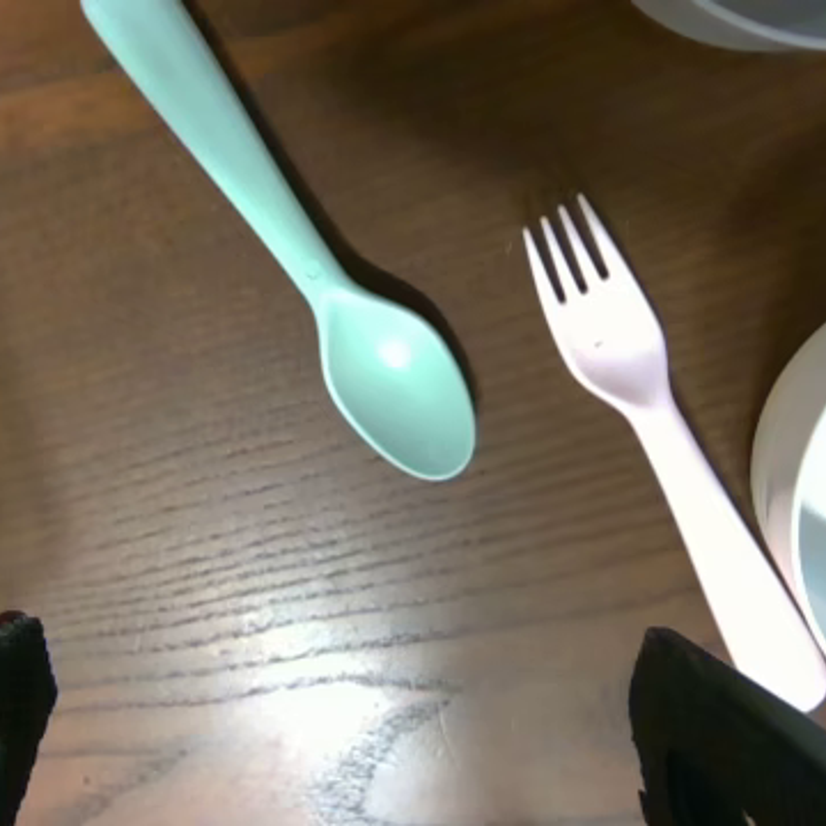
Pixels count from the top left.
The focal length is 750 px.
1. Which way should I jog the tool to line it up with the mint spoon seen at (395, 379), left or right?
right
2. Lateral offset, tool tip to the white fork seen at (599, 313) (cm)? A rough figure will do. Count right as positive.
+7
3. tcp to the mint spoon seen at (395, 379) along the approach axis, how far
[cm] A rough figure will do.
11
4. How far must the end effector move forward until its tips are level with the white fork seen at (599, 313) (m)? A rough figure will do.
0.12
